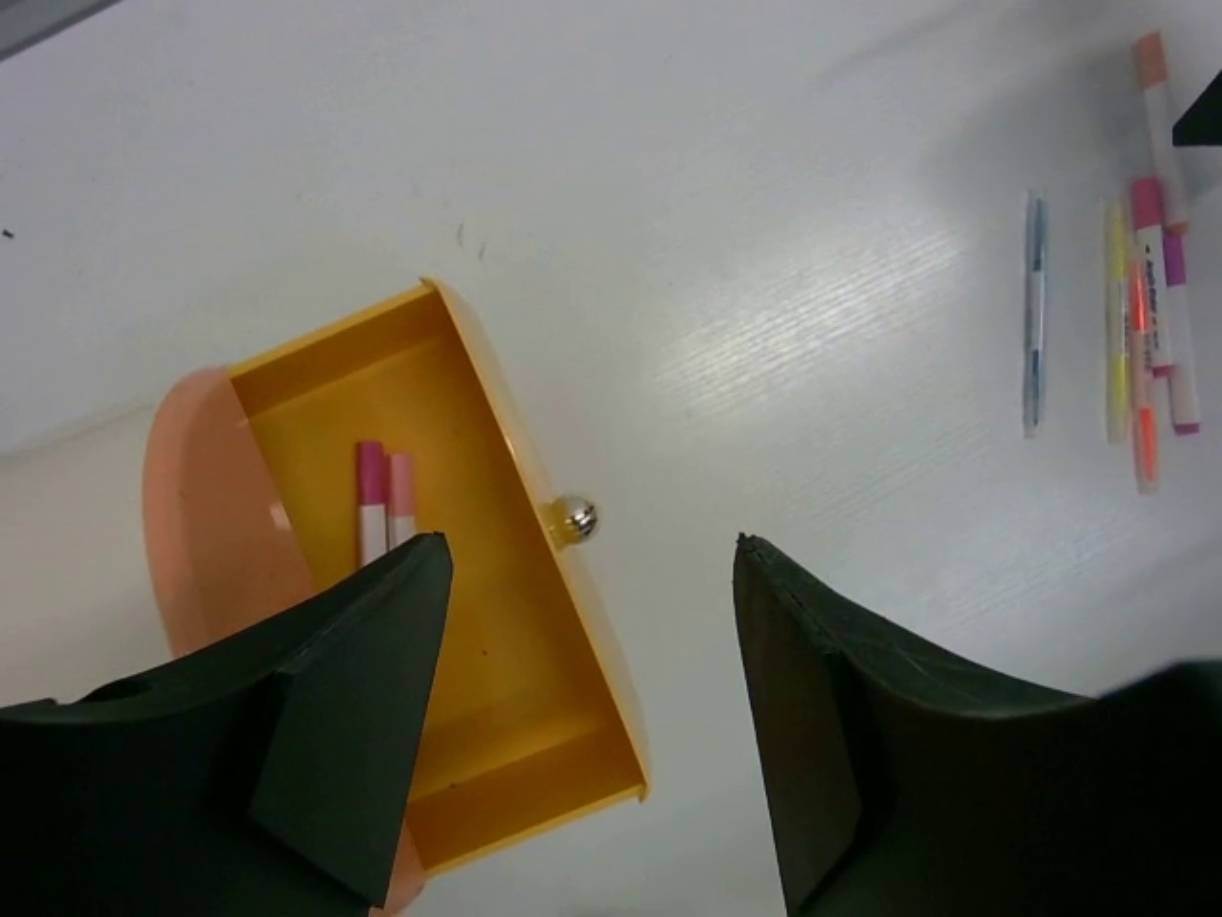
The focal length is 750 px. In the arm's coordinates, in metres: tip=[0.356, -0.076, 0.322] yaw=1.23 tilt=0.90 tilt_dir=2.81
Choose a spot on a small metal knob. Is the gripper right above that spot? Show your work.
Small metal knob: at (575, 514)
Spot straight below the gripper: (609, 505)
Gap right in the picture ~ -0.012 m
Gap up in the picture ~ 0.000 m
Picture right, in the arm's axes = (cos(yaw), sin(yaw)) = (cos(1.23), sin(1.23)) = (0.334, 0.942)
Picture up, in the arm's axes = (-sin(yaw), cos(yaw)) = (-0.942, 0.334)
Move = gap right * picture right + gap up * picture up = -0.012 * (0.334, 0.942) + 0.000 * (-0.942, 0.334) = (-0.004, -0.011) m
Target = tip + move = (0.356, -0.076) + (-0.004, -0.011) = (0.352, -0.087) m
Length of the move = sqrt((-0.004)**2 + (-0.011)**2) = 0.012 m
Lined up (within 0.02 m)? 0.012 < 0.02, so yes
